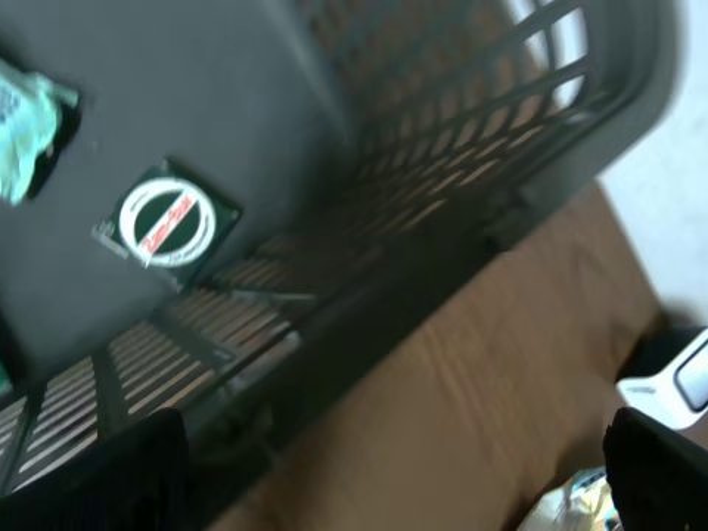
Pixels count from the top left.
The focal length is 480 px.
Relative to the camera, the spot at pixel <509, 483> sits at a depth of 19.0 in.
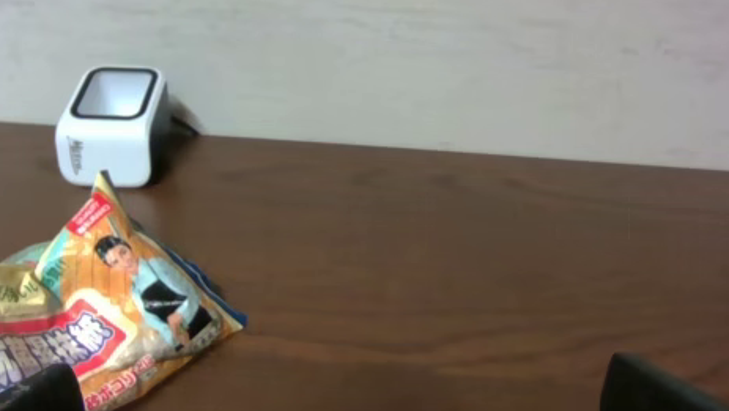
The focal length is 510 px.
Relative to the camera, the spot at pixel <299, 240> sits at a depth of 16.6 in.
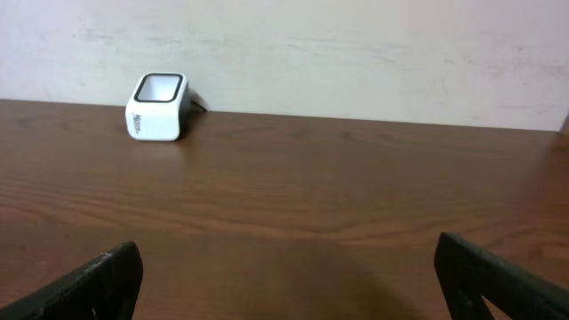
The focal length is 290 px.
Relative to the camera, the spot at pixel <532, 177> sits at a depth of 17.1 in.
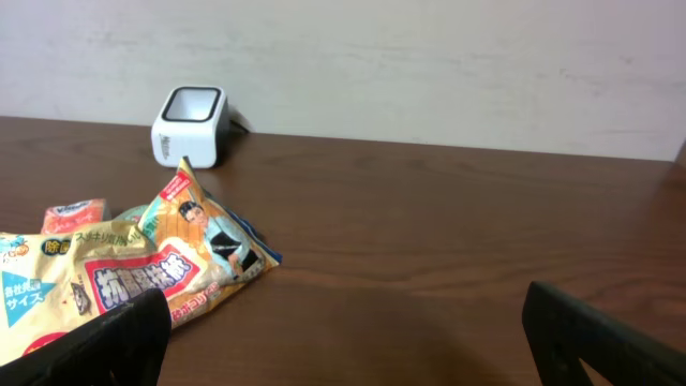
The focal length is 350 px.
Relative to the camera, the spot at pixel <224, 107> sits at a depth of 20.3 in.
